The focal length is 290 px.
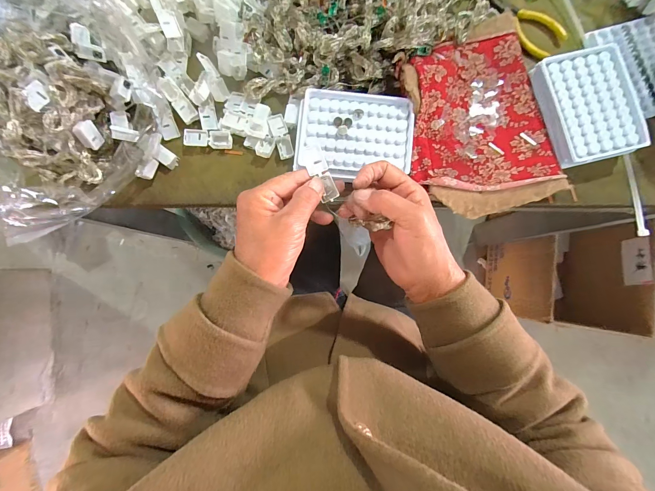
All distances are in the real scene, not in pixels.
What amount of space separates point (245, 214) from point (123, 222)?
1.841 ft

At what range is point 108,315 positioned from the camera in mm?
1016

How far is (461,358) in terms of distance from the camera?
0.270 m

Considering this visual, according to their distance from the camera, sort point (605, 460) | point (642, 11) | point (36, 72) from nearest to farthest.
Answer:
point (605, 460), point (36, 72), point (642, 11)

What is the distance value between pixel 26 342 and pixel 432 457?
1.231 metres

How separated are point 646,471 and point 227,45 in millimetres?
1655

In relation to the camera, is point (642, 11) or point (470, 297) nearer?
point (470, 297)

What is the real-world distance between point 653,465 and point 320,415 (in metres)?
1.449

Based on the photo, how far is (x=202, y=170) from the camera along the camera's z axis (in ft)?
1.180

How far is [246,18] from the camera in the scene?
0.346 m

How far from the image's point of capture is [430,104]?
0.345 metres

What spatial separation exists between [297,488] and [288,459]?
1.9 cm

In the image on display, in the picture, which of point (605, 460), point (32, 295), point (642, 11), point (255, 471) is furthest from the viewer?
point (32, 295)

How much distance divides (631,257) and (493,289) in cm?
34.4

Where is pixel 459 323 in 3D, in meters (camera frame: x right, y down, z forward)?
(0.117, 0.069, 0.259)

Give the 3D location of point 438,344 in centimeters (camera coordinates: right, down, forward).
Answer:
(10.9, 9.7, 28.5)

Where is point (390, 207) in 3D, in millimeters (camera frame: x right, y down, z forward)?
(53, -32, 246)

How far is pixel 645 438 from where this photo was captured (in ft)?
3.164

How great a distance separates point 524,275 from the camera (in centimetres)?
83.0

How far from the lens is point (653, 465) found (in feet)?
3.159

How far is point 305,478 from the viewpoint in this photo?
17.9cm

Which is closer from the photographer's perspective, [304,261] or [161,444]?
[161,444]

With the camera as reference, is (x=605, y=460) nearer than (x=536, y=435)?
Yes
